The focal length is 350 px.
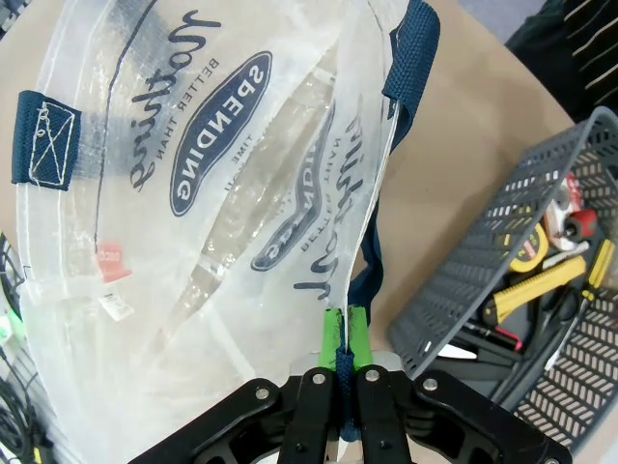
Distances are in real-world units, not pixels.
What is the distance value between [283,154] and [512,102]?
0.281 m

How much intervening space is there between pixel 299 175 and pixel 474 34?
28.3 cm

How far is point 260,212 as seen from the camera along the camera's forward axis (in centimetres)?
33.0

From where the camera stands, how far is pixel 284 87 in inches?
12.51

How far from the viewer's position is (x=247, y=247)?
0.331 metres

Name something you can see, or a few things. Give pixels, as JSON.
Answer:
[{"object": "navy strap", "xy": [410, 58]}]

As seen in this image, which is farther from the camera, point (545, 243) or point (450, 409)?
point (545, 243)

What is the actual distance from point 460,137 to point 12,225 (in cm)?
55.3

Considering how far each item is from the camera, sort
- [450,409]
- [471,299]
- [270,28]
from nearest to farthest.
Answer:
1. [450,409]
2. [471,299]
3. [270,28]

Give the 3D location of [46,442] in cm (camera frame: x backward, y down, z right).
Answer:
(-47.2, 41.3, -53.6)

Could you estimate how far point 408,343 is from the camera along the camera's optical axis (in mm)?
294

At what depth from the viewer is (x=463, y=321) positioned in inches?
9.44

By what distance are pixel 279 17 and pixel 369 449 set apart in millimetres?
367

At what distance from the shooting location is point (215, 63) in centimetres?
30.8

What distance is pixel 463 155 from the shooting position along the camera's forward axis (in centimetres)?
34.9

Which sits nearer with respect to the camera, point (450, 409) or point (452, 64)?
point (450, 409)

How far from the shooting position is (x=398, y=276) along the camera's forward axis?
35.4cm

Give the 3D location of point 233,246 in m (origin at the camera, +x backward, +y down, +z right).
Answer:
(-0.332, 0.006, -0.074)
